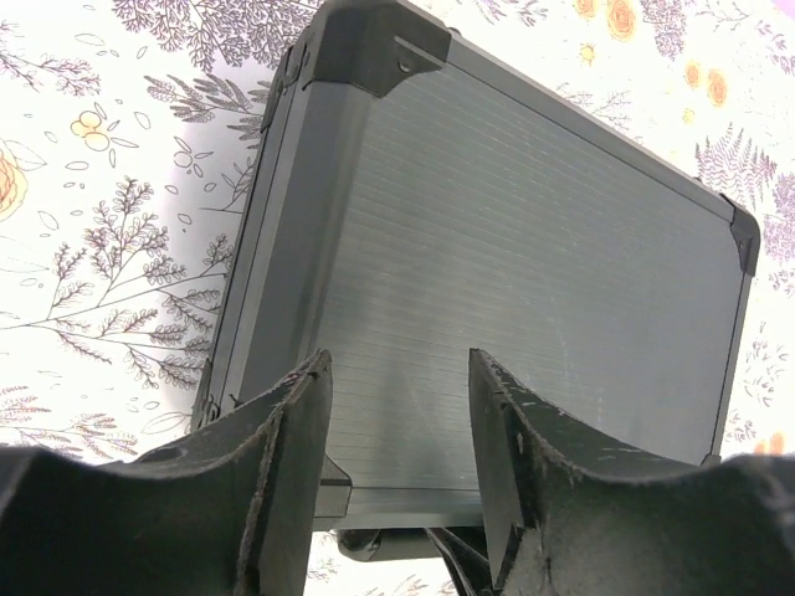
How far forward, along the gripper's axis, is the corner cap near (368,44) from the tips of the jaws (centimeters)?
10.4 centimeters.
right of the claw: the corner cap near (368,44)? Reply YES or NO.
NO.
